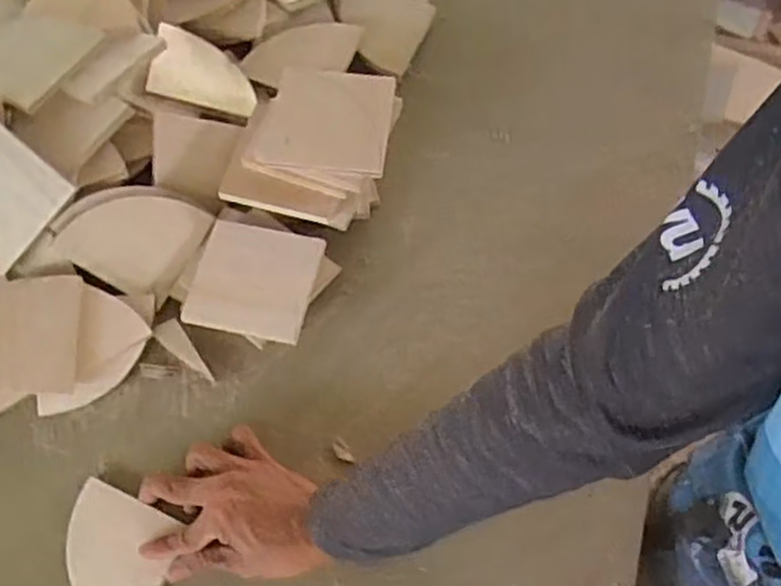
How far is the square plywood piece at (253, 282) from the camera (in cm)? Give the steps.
Edge pixels: (195, 268), (314, 296)
Actual size: about 10.7 cm
Apparent size = sqrt((314 - 195)^2 + (296 - 268)^2) = 122 px
Focal length: about 750 px
Depth = focal length * actual size / apparent size = 750 * 10.7 / 122 = 65.8 cm
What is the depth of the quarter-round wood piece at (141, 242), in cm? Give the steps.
Edge pixels: (73, 215), (182, 274)
Actual size: about 10.8 cm
Apparent size = sqrt((182 - 73)^2 + (274 - 215)^2) = 124 px
Depth = focal length * actual size / apparent size = 750 * 10.8 / 124 = 65.3 cm
